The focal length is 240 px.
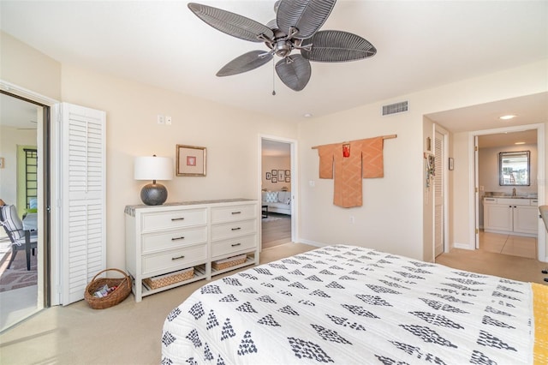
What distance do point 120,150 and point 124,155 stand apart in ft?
0.23

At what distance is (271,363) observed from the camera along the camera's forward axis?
0.80 m

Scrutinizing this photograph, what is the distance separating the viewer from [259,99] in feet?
11.4

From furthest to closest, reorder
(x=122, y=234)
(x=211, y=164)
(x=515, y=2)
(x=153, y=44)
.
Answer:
(x=211, y=164), (x=122, y=234), (x=153, y=44), (x=515, y=2)

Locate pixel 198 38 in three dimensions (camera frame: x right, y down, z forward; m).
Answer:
(-0.64, -1.21, 1.99)

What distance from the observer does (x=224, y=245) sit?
10.3 feet

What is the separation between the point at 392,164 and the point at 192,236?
299 centimetres

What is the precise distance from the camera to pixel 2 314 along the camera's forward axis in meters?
2.16

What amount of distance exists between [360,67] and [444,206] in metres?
3.23

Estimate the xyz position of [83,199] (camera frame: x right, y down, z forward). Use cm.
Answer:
(-196, 17, 242)

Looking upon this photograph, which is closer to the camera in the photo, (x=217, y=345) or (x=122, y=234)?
(x=217, y=345)

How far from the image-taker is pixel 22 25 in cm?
182

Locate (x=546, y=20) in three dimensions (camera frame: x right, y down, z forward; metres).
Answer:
(2.07, -1.23, 1.79)

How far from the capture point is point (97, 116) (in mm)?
2523

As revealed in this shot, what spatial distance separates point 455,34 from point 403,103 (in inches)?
57.1

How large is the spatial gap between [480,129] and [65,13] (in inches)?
223

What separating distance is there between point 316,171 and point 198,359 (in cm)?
377

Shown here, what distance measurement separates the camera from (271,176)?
10.2m

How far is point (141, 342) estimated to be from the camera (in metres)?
1.83

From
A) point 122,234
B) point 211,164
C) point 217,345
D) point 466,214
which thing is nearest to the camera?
point 217,345

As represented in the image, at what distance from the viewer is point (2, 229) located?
265cm

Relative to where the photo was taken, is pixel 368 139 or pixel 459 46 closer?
pixel 459 46

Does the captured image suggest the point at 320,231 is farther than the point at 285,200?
No
